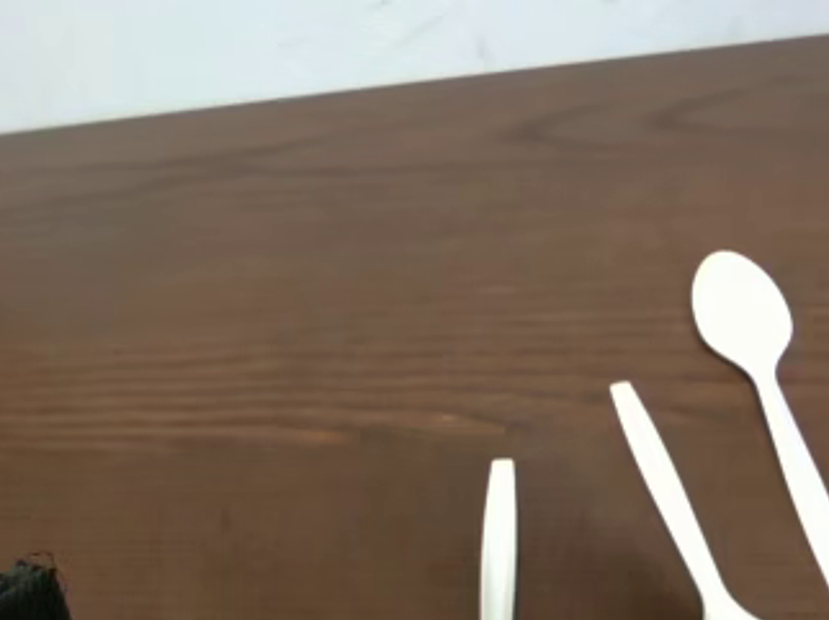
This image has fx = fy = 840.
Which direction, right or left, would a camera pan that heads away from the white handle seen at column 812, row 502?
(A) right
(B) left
B
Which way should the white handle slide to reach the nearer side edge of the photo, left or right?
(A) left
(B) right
B
